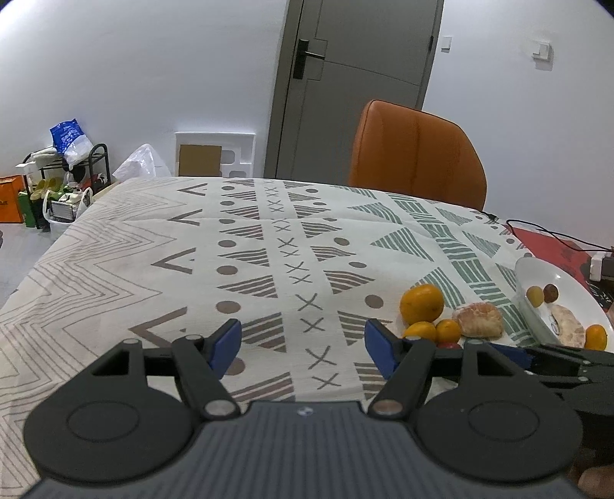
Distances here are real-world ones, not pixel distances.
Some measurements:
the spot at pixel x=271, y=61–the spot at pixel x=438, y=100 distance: 37.3 inches
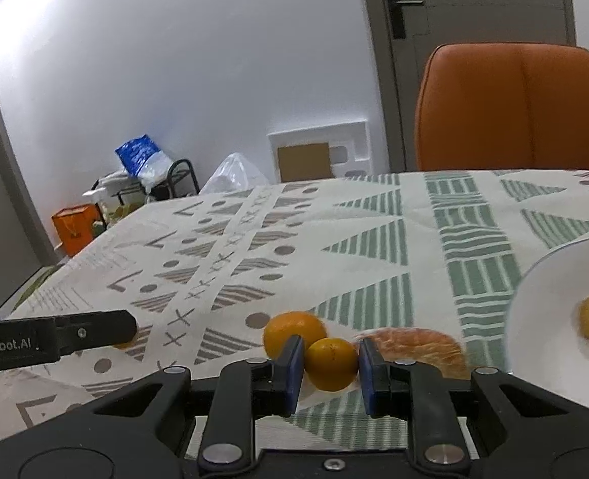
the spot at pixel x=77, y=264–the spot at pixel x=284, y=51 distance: 54.6 inches
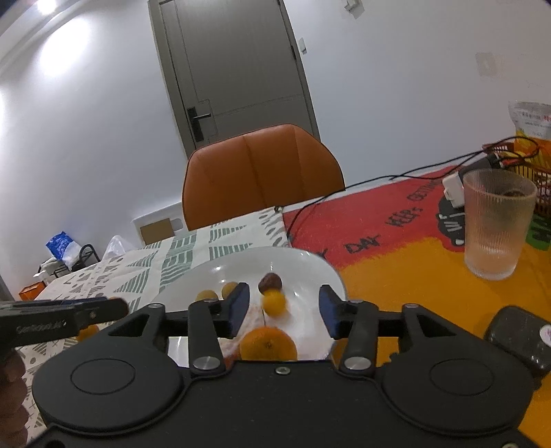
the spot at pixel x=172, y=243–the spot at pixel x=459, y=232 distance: 19.9 inches
